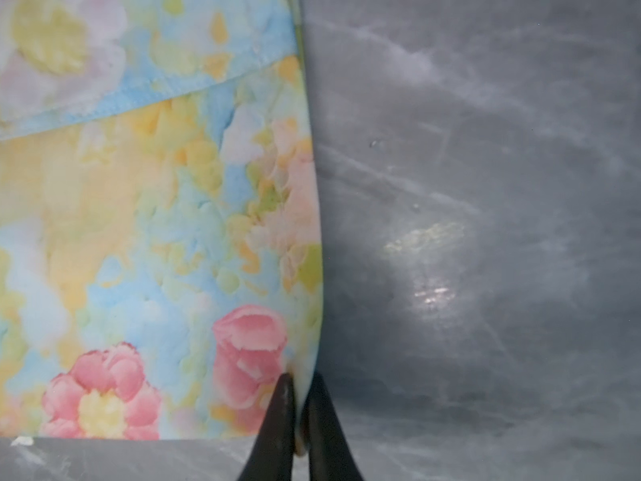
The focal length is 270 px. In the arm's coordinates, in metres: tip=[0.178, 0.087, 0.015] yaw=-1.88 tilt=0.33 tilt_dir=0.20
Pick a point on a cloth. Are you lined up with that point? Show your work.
Cloth: at (123, 257)
Spot straight below the gripper: (296, 387)
Offset right in the picture ≈ -0.062 m
Offset up in the picture ≈ 0.041 m
Picture right, in the arm's axes = (cos(yaw), sin(yaw)) = (cos(-1.88), sin(-1.88)) = (-0.304, -0.953)
Picture up, in the arm's axes = (-sin(yaw), cos(yaw)) = (0.953, -0.304)
Move = offset right × picture right + offset up × picture up = -0.062 × (-0.304, -0.953) + 0.041 × (0.953, -0.304) = (0.058, 0.047) m
Goal = tip + move = (0.178, 0.087) + (0.058, 0.047) = (0.236, 0.134) m
Distance to move = √(0.058² + 0.047²) = 0.075 m
Lined up (within 0.02 m)? 0.075 ≥ 0.02, so no
